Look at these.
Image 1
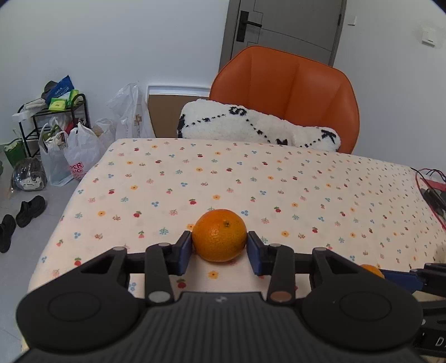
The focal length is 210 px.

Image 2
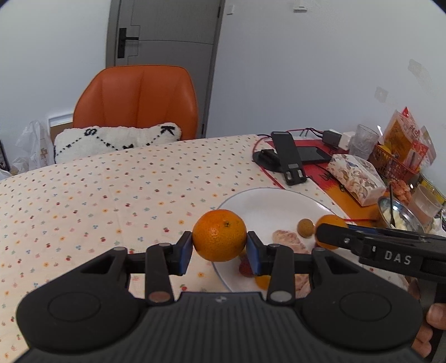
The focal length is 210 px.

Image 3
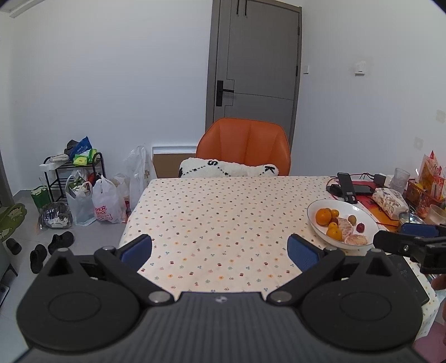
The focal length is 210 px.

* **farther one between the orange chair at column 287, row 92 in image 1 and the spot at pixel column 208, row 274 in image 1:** the orange chair at column 287, row 92 in image 1
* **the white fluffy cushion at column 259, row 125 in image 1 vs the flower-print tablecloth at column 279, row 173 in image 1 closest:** the flower-print tablecloth
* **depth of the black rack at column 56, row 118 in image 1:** 108.1 centimeters
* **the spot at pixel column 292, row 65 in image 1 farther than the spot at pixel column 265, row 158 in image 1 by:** 27.9 centimeters
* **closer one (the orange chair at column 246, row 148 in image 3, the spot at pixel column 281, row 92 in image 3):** the orange chair at column 246, row 148 in image 3
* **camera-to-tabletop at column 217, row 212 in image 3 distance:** 53.0 centimeters
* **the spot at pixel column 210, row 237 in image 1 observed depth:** 13.6 centimeters
